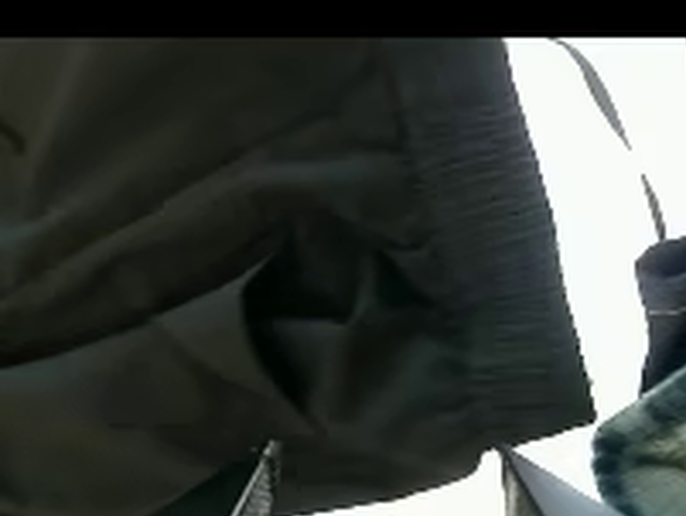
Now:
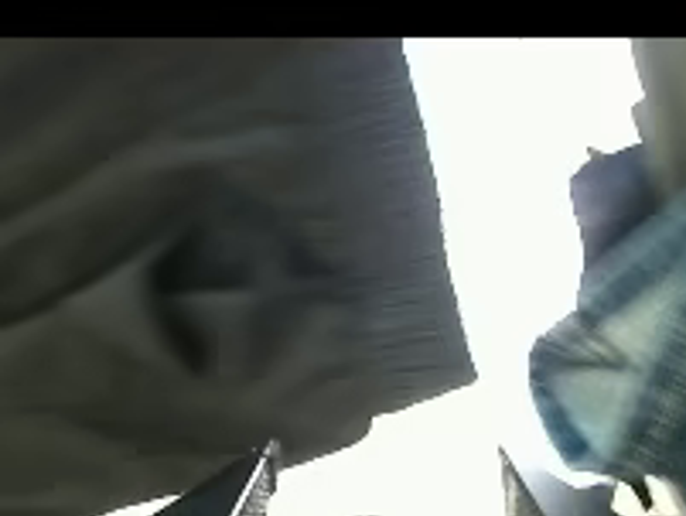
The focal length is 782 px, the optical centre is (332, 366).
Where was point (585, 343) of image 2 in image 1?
[653, 439]
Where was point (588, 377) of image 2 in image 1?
[655, 479]
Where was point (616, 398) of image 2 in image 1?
[684, 506]
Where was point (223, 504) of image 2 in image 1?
on the gripper
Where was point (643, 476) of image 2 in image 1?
out of view
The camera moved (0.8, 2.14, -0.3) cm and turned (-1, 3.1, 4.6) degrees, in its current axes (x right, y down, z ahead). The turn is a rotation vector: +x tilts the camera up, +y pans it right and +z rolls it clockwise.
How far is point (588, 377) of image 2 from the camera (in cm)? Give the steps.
Same point in image 1: (655, 479)
Lens distortion: small
Corrected for the turn = (655, 479) rotated by (1, -3.1, -4.6) degrees = (613, 439)
Shift in y = 439 - 377 = 62 px
Pixels from centre = 439 - 366 = 73 px
Depth = (focal length * move down - pixels from centre * move ahead) / shift = (782 * 2.14 - 73 * (-0.3)) / 62 = (1673.48 - (-21.9)) / 62 = 1695.38 / 62 = 27.3 cm
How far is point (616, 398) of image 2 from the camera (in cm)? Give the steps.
Same point in image 1: (684, 506)
Lens distortion: small
Corrected for the turn = (684, 506) rotated by (1, -3.1, -4.6) degrees = (643, 463)
Shift in y = 463 - 398 = 65 px
Pixels from centre = 463 - 366 = 97 px
Depth = (focal length * move down - pixels from centre * move ahead) / shift = (782 * 2.14 - 97 * (-0.3)) / 65 = (1673.48 - (-29.1)) / 65 = 1702.58 / 65 = 26.2 cm
